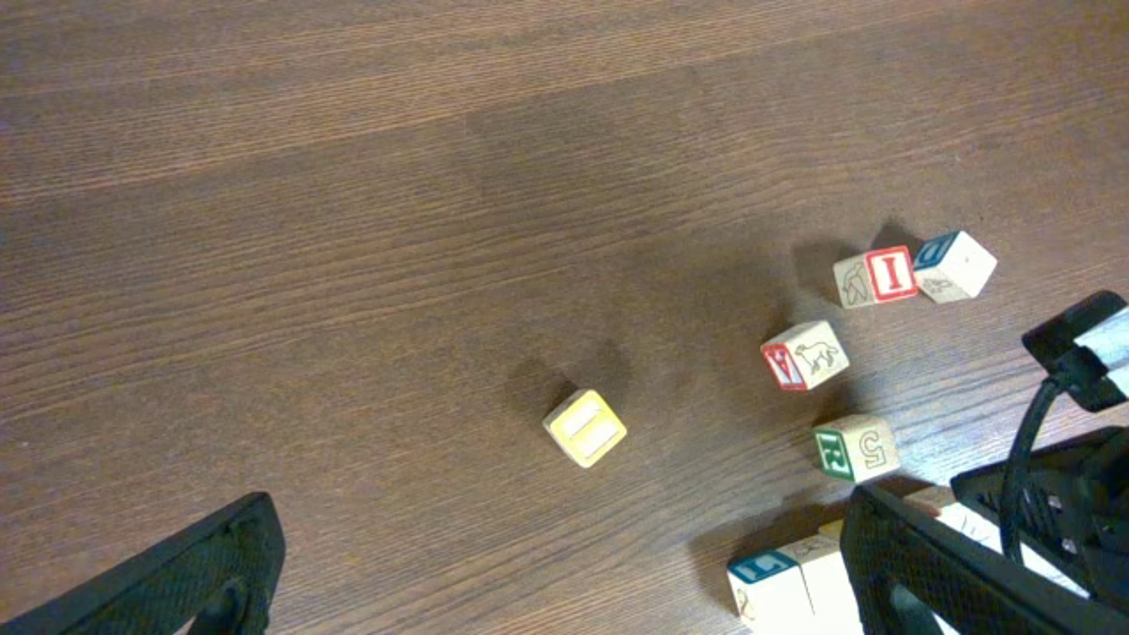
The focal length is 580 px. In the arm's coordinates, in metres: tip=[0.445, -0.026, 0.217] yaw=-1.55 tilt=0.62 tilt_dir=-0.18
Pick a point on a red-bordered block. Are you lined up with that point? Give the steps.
Red-bordered block: at (888, 261)
Where the gripper would land if lowered vertically: (503, 441)
Error right in the picture ≈ 0.219 m
Error up in the picture ≈ 0.106 m
Picture right, in the arm's axes = (cos(yaw), sin(yaw)) = (cos(-1.55), sin(-1.55)) = (0.021, -1.000)
Picture up, in the arm's axes = (-sin(yaw), cos(yaw)) = (1.000, 0.021)
Move = error right × picture right + error up × picture up = 0.219 × (0.021, -1.000) + 0.106 × (1.000, 0.021) = (0.111, -0.217) m
Target = tip + move = (0.445, -0.026) + (0.111, -0.217) = (0.556, -0.243) m
Length of the move = √(0.111² + (-0.217)²) = 0.244 m
Lined up (within 0.02 m)? 0.244 ≥ 0.02, so no
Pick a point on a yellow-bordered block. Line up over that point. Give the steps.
Yellow-bordered block: at (586, 429)
Where the gripper would land if lowered vertically: (503, 441)
Error right in the picture ≈ 0.040 m
Error up in the picture ≈ 0.008 m
Picture right, in the arm's axes = (cos(yaw), sin(yaw)) = (cos(-1.55), sin(-1.55)) = (0.021, -1.000)
Picture up, in the arm's axes = (-sin(yaw), cos(yaw)) = (1.000, 0.021)
Move = error right × picture right + error up × picture up = 0.040 × (0.021, -1.000) + 0.008 × (1.000, 0.021) = (0.009, -0.040) m
Target = tip + move = (0.445, -0.026) + (0.009, -0.040) = (0.454, -0.066) m
Length of the move = √(0.009² + (-0.040)²) = 0.041 m
Lined up before moving (within 0.02 m)? 0.041 ≥ 0.02, so no
